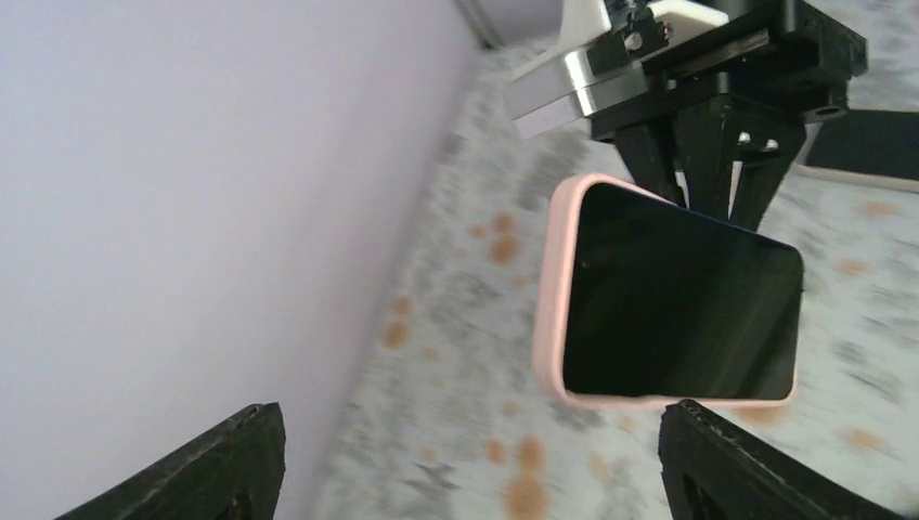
### Is the pink case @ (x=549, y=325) positioned to the left or right of the gripper in this frame?
A. left
B. right
B. right

### Is the gripper going to be short of the pink case even after moving 10 centimetres in the direction it points?
A. Yes
B. No
B. No

